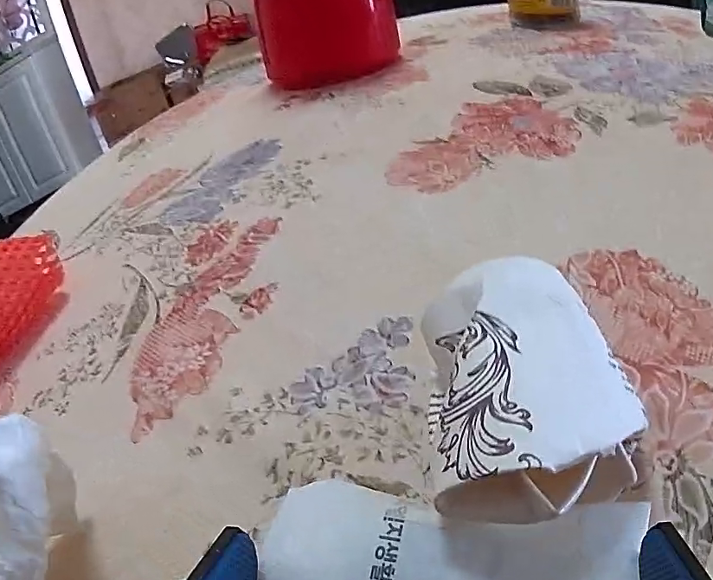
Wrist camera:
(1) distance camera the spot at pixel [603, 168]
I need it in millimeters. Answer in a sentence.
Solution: From the lens, the spot at pixel [603, 168] is about 272 millimeters away.
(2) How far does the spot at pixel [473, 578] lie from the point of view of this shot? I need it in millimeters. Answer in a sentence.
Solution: In this image, the depth of the spot at pixel [473, 578] is roughly 97 millimeters.
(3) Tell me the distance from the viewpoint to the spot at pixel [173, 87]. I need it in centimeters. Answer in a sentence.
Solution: The range from the camera to the spot at pixel [173, 87] is 349.0 centimeters.
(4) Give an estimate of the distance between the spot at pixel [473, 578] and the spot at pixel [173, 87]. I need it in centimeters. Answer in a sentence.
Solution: The distance from the spot at pixel [473, 578] to the spot at pixel [173, 87] is 396.7 centimeters.
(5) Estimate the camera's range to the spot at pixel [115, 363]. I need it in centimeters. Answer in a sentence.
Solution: In this image, the depth of the spot at pixel [115, 363] is roughly 23.4 centimeters.
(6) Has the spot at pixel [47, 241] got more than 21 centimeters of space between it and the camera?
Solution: yes
